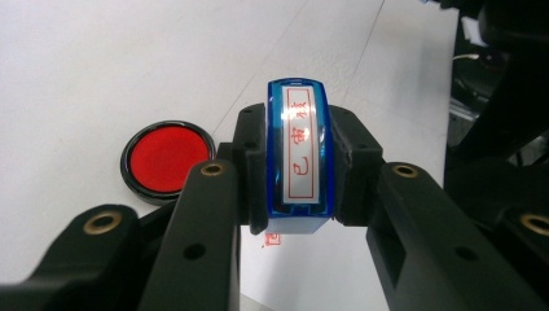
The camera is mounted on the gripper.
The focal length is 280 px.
- Depth estimate for the spot at pixel column 284, row 241, please. A rough figure will do.
- Approximately 200mm.
- distance from camera to the blue stamp near column 297, row 158? A rough figure will do.
- Depth: 93mm.
- I'd like the distance from the camera to the spot at pixel column 510, row 69. A rough figure will do.
- I'd estimate 309mm.
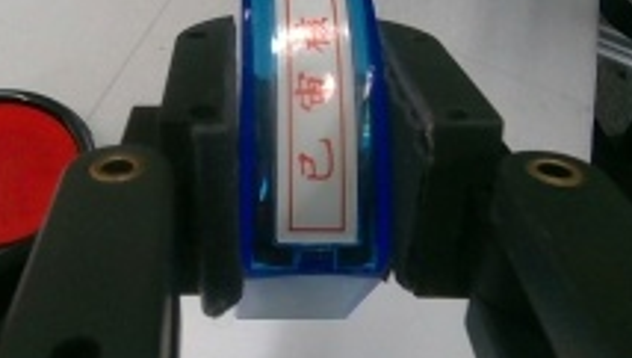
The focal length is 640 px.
- Depth estimate for the blue stamp near column 311, row 128, please. A rough figure will do.
- Approximately 93mm.
- distance from camera to the spot at pixel column 335, row 116? A rough figure will do.
- Depth: 93mm.
- I'd like the distance from the camera to the spot at pixel column 172, row 238. A rough figure will do.
- I'd estimate 67mm.
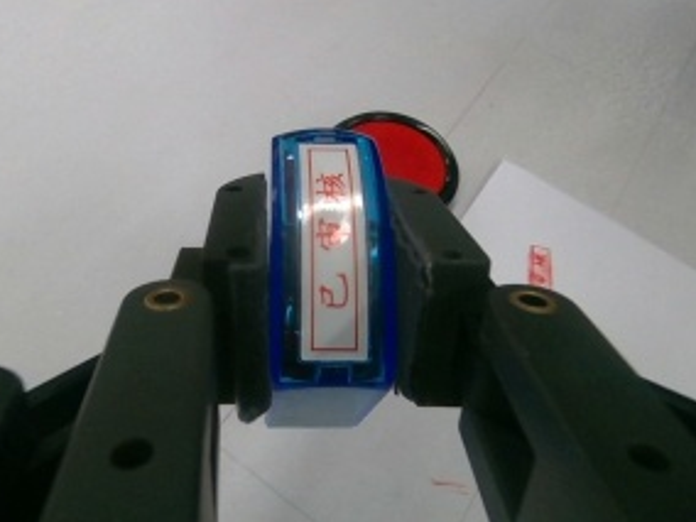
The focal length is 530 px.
- Depth estimate for the stamp near column 332, row 283, please. A rough figure will do.
- Approximately 97mm.
- distance from camera to the spot at pixel column 3, row 400? A rough figure will do.
- Depth: 56mm.
- I'd like the distance from the camera to the spot at pixel column 329, row 476. A rough figure will do.
- I'd estimate 196mm.
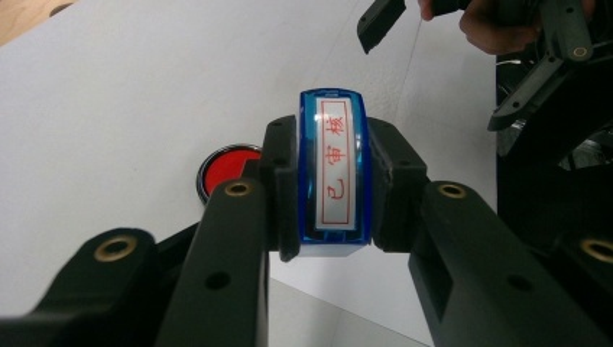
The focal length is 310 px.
- Depth estimate for the spot at pixel column 172, row 52, please. A rough figure will do.
- Approximately 337mm.
- distance from camera to the spot at pixel column 133, row 213? A rough figure will do.
- Depth: 235mm.
- I'd like the distance from the camera to the spot at pixel column 140, row 145. A rough figure will do.
- I'd estimate 269mm.
